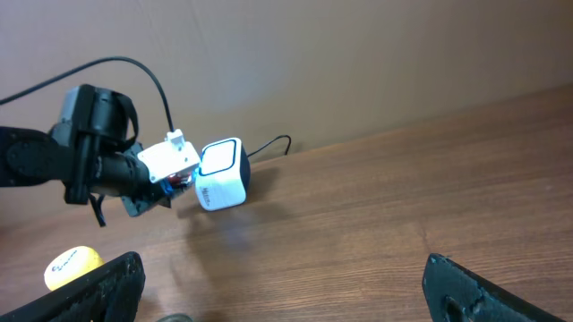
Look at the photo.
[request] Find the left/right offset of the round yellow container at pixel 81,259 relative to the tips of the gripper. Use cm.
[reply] 24.0 cm left
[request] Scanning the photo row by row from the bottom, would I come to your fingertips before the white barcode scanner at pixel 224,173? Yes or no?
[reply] yes
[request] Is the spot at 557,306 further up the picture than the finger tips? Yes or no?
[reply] no
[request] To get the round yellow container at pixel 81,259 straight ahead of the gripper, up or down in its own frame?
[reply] down
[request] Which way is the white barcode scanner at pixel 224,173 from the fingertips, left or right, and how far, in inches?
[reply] 4.2 in left
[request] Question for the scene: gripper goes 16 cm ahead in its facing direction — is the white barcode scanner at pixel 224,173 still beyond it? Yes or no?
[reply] yes
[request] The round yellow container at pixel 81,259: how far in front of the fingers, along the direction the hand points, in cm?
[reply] approximately 18.6 cm
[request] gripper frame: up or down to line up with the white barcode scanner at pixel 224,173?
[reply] down
